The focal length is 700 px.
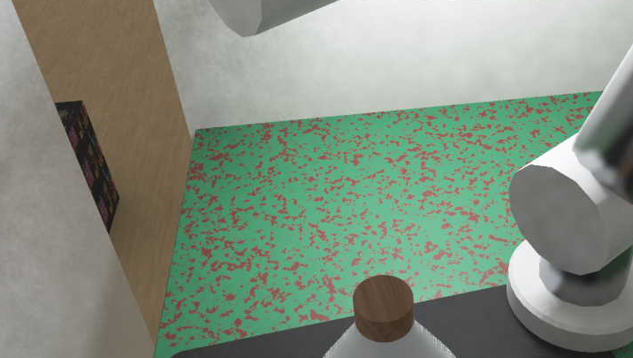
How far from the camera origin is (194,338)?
72.8cm

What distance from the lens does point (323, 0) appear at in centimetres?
53.5

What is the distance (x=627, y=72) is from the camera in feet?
1.635

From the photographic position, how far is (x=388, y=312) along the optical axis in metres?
0.337

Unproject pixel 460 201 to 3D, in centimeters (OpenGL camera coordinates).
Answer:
(17.4, -2.8, -84.2)

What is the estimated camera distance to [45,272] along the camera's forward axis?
929mm

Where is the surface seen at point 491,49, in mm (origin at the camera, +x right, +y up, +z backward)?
(238, 176, -938)

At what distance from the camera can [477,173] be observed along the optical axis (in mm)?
877

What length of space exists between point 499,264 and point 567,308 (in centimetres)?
11.0

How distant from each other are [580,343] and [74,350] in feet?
2.262

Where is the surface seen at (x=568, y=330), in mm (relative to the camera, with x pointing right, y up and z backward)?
(235, -141, -648)

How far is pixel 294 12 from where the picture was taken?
526 mm

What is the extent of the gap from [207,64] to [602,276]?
0.568 m

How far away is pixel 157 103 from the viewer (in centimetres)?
278.3

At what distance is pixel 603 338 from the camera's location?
64.6 centimetres

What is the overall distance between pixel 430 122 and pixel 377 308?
2.159ft

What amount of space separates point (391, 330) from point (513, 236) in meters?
0.490

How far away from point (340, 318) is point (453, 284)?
127 mm
